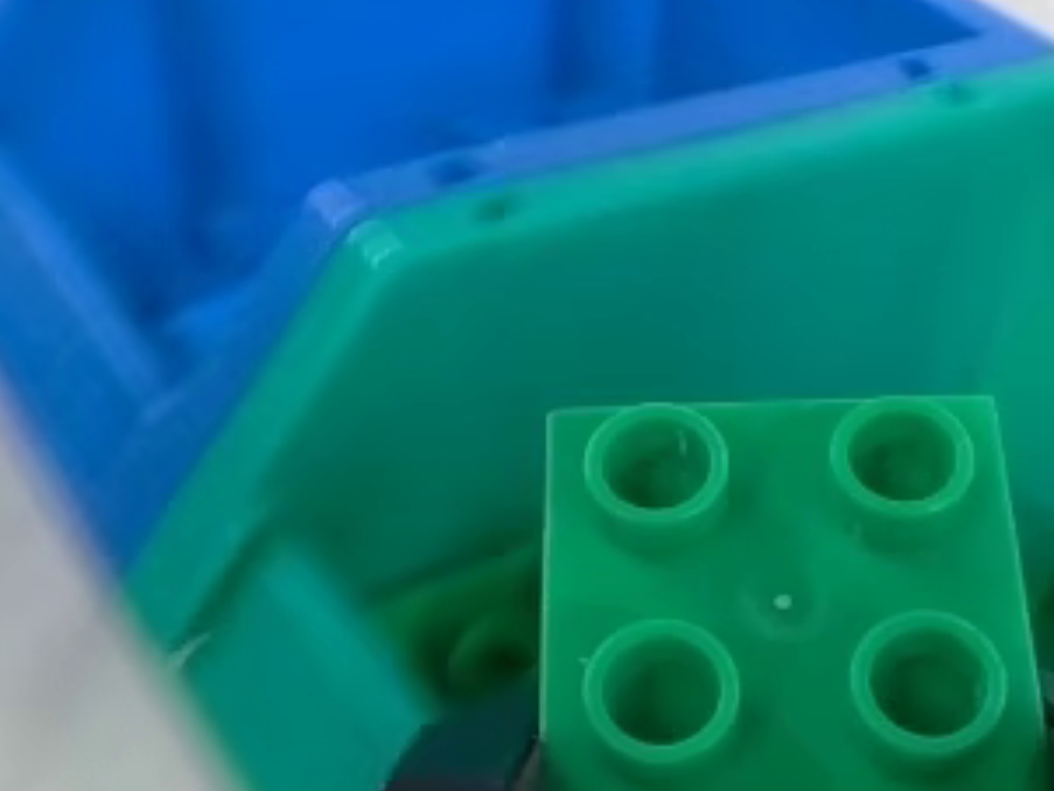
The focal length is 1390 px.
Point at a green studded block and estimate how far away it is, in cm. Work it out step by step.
Position in the image: (793, 649)
Endpoints: (542, 668), (1036, 653)
Size in the image = sqrt((1036 - 542)^2 + (668 - 653)^2) = 494 px
Real size ≈ 3.3 cm
Distance = focal length * real size / size in the image = 1390 * 3.3 / 494 = 9.3 cm
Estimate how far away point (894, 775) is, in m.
0.09
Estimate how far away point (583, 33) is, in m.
0.31
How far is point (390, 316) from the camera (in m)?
0.17
